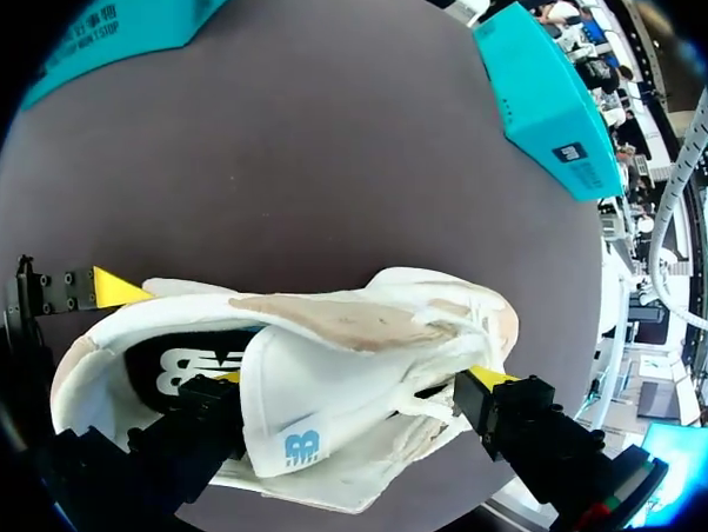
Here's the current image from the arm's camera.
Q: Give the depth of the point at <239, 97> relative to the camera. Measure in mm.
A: Its depth is about 148 millimetres.
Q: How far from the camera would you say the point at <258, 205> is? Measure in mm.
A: Roughly 156 millimetres.
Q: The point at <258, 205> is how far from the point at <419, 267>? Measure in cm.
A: The distance is about 13.5 centimetres.
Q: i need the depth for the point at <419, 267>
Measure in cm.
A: Somewhere near 20.3 centimetres.
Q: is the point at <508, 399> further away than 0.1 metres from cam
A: Nope.
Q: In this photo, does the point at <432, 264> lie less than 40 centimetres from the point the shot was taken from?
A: Yep.
